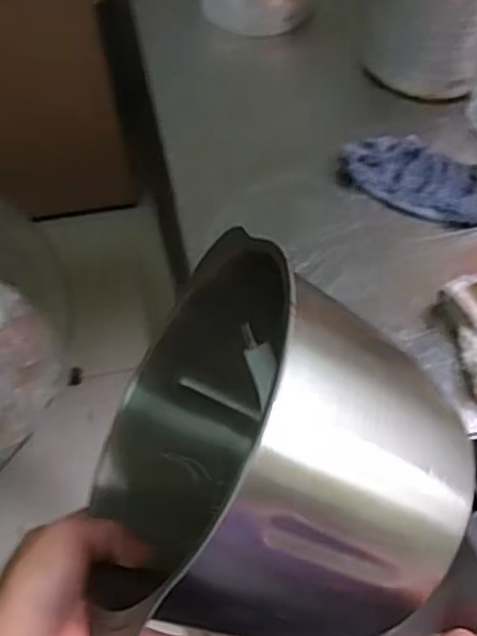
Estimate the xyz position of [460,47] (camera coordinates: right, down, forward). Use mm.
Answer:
(210, -250, 699)

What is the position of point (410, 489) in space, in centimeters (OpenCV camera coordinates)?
(7.8, 7.9, 31.2)

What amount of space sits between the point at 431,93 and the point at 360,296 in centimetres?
25.9

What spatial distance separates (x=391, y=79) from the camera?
0.736m

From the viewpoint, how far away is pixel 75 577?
12.69 inches

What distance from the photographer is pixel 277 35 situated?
0.831 meters

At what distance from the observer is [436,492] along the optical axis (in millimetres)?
312

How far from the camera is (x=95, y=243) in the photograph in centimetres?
112.3

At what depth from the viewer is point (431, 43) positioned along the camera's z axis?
68.9 cm

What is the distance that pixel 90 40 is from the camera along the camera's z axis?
1.351 m

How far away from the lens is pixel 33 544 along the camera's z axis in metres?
0.324

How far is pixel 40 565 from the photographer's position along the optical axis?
0.316m

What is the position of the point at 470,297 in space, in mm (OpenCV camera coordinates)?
(186, -13, 567)

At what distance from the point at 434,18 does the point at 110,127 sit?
2.889ft

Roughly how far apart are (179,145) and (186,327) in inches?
15.01

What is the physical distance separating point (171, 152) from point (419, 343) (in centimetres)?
31.6
